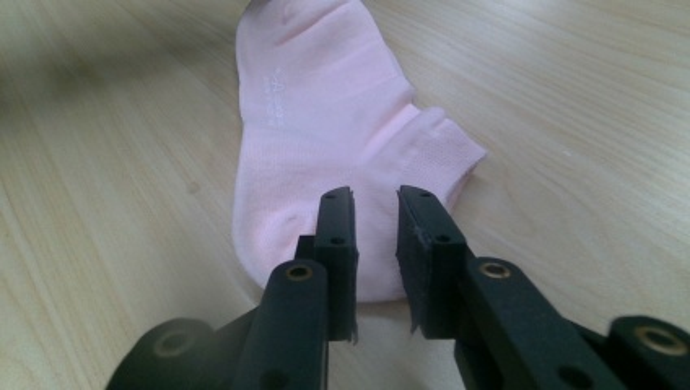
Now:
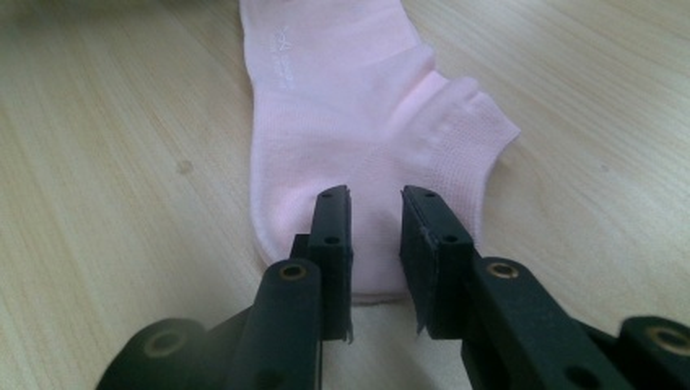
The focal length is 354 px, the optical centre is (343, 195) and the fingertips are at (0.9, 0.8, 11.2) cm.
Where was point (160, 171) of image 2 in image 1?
[172, 192]
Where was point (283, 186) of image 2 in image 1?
[265, 209]
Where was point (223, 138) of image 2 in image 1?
[225, 161]
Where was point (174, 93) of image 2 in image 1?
[184, 128]
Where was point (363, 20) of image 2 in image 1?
[348, 56]
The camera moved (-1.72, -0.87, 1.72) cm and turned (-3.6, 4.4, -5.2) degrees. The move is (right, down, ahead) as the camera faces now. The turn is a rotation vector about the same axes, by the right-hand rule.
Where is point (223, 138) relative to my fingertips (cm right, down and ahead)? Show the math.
In image 1: (225, 161)
Lens distortion: small
Corrected for the turn = (225, 161) rotated by (3.6, -4.4, 5.2) degrees = (198, 125)
Disparity in x = 198 - 223 = -25 px
Pixels from centre = 198 - 343 = -145 px
Depth = (focal length * move right - pixels from centre * move ahead) / disparity = (354 * (-1.72) - (-145) * 1.72) / (-25) = (-608.88 - (-249.4)) / (-25) = -359.48 / (-25) = 14.4 cm
Right of the camera = (x - centre x) * depth / focal length = (223 - 343) * 14.4 / 354 = -4.9 cm
Down from the camera = (y - centre y) * depth / focal length = (138 - 195) * 14.4 / 354 = -2.3 cm
From the fingertips = (right, down, depth) - fingertips = (-4.9, -2.3, 14.4) - (0.9, 0.8, 11.2) = (-5.8, -3.1, 3.2) cm
Would the fingertips close on that exact spot? no
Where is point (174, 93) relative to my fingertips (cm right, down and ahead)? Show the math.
In image 1: (184, 128)
Lens distortion: small
Corrected for the turn = (184, 128) rotated by (3.6, -4.4, 5.2) degrees = (156, 85)
Disparity in x = 156 - 174 = -18 px
Pixels from centre = 156 - 343 = -187 px
Depth = (focal length * move right - pixels from centre * move ahead) / disparity = (354 * (-1.72) - (-187) * 1.72) / (-18) = (-608.88 - (-321.64)) / (-18) = -287.24 / (-18) = 16.0 cm
Right of the camera = (x - centre x) * depth / focal length = (174 - 343) * 16.0 / 354 = -7.6 cm
Down from the camera = (y - centre y) * depth / focal length = (93 - 195) * 16.0 / 354 = -4.6 cm
From the fingertips = (right, down, depth) - fingertips = (-7.6, -4.6, 16.0) - (0.9, 0.8, 11.2) = (-8.5, -5.4, 4.8) cm
Would the fingertips close on that exact spot? no
